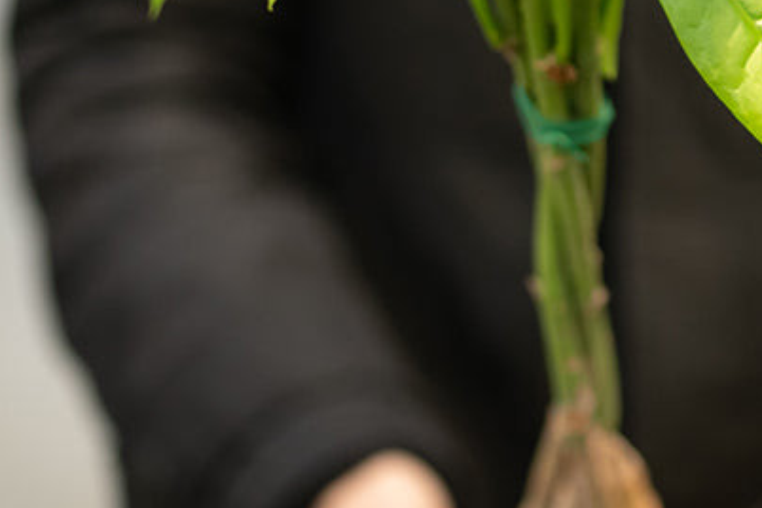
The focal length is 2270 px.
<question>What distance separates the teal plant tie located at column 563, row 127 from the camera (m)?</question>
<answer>0.681 metres</answer>
